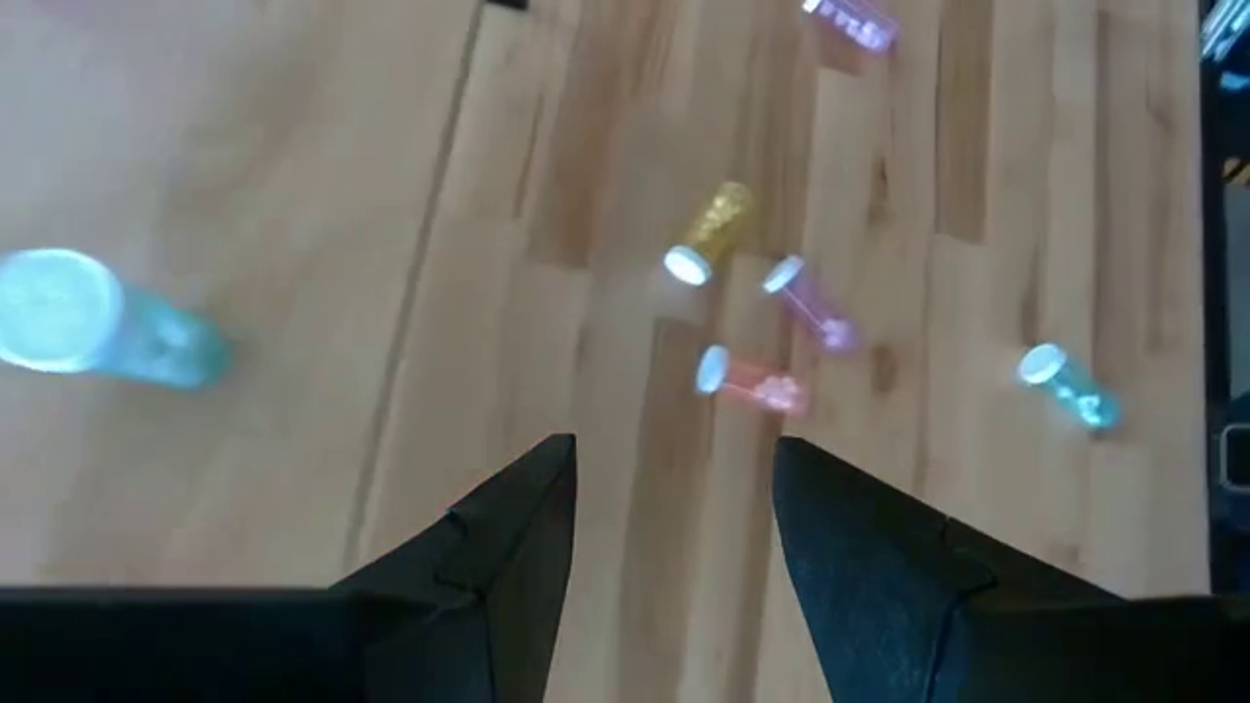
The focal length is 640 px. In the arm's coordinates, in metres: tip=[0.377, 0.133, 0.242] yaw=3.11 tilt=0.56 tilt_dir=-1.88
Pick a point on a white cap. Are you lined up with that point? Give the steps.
White cap: at (59, 286)
Spot straight below the gripper: (572, 476)
Offset right in the image ≈ -0.129 m
Offset up in the image ≈ 0.039 m
Image right, in the arm's axes = (cos(yaw), sin(yaw)) = (cos(3.11), sin(3.11)) = (-1.000, 0.032)
Image up, in the arm's axes = (-sin(yaw), cos(yaw)) = (-0.032, -1.000)
Move = offset right × image right + offset up × image up = -0.129 × (-1.000, 0.032) + 0.039 × (-0.032, -1.000) = (0.128, -0.043) m
Goal = tip + move = (0.377, 0.133) + (0.128, -0.043) = (0.505, 0.090) m
Distance to move = √(0.128² + (-0.043)²) = 0.135 m
Lined up (within 0.02 m)? 0.135 ≥ 0.02, so no
